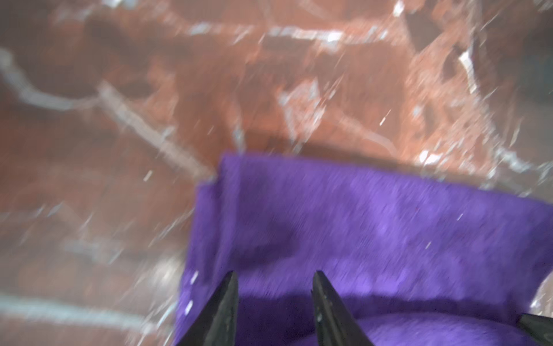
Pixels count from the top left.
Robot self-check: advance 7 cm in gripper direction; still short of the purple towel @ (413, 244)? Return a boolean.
false
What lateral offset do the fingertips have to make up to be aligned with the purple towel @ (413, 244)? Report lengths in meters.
right 0.091 m
